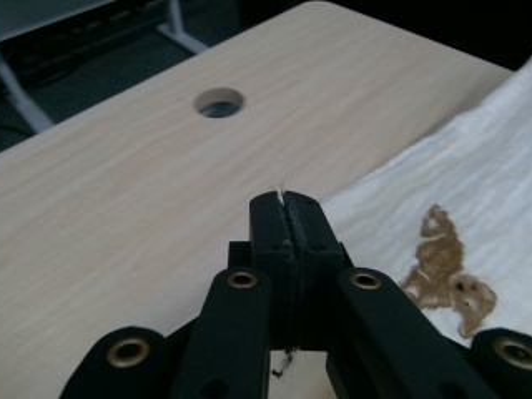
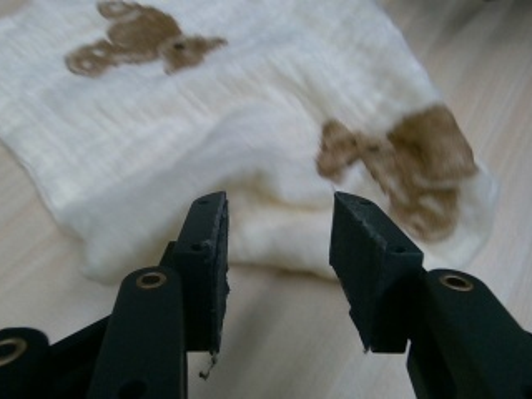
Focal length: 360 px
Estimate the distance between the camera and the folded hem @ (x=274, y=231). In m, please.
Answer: 0.144 m.
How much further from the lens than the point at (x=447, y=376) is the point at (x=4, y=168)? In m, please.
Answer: 0.096 m.
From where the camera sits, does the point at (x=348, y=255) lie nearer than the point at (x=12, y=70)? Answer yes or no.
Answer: Yes.
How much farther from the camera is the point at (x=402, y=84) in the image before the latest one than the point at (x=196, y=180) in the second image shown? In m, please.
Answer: 0.225 m.
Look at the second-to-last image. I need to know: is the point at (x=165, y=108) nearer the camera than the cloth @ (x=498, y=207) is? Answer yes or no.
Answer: No.
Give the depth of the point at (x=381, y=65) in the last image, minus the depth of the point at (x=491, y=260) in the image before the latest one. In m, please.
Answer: -0.049 m.
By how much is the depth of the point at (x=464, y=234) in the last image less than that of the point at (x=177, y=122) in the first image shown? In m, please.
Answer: 0.180 m.
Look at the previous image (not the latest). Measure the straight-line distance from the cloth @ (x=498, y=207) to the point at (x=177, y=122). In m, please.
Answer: 0.265 m.
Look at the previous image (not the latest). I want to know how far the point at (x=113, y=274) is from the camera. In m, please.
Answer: 0.233 m.
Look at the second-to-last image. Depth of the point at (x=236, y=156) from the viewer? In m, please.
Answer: 0.303 m.
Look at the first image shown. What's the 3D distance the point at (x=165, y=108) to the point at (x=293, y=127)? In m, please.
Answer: 0.125 m.
